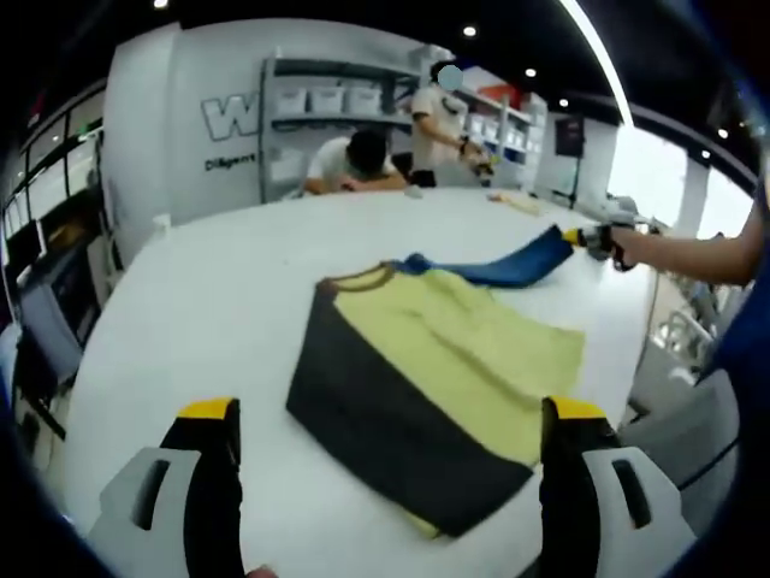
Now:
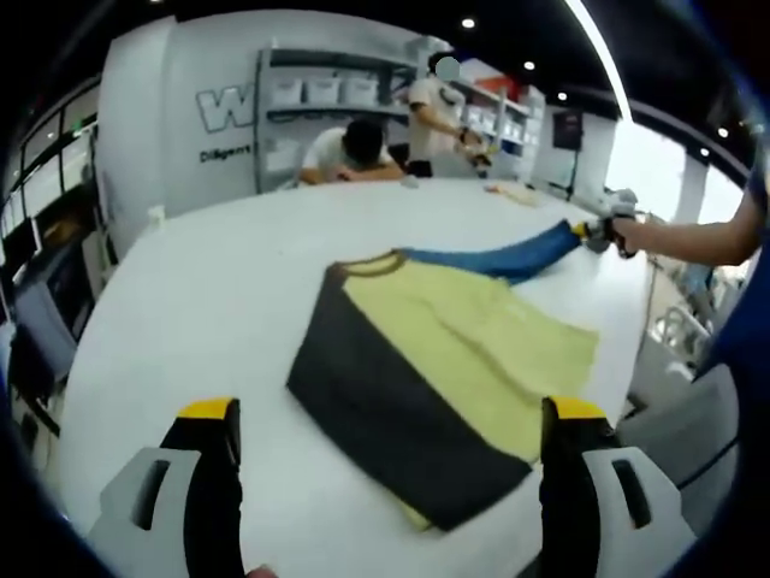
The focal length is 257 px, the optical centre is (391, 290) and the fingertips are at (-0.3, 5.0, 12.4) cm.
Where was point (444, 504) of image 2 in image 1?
[448, 510]
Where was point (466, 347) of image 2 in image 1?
[458, 356]
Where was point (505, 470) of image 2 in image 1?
[505, 472]
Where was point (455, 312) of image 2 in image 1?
[446, 323]
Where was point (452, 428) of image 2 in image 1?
[449, 433]
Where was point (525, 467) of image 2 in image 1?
[525, 471]
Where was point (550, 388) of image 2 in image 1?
[545, 391]
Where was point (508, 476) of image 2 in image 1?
[508, 478]
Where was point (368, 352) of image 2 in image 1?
[361, 366]
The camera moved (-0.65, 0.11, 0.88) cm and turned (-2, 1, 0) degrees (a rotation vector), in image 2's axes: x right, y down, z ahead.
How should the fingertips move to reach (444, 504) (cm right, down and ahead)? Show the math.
Match in image 1: (448, 510)
Lens distortion: too large to triangulate
Estimated depth ≈ 14.9 cm
Right of the camera ≈ 4.3 cm
Down from the camera ≈ 17.2 cm
From the fingertips = (right, down, depth) − fingertips = (4.3, 17.2, 14.9) − (-0.3, 5.0, 12.4) = (4.6, 12.2, 2.5) cm
Between the fingers? no
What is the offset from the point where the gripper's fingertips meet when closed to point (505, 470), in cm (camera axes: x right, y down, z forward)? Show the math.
Match in image 1: (505, 472)
Lens distortion: too large to triangulate
Estimated depth ≈ 17.1 cm
Right of the camera ≈ 10.3 cm
Down from the camera ≈ 16.1 cm
From the fingertips = (right, down, depth) − fingertips = (10.3, 16.1, 17.1) − (-0.3, 5.0, 12.4) = (10.6, 11.1, 4.7) cm
Between the fingers? no
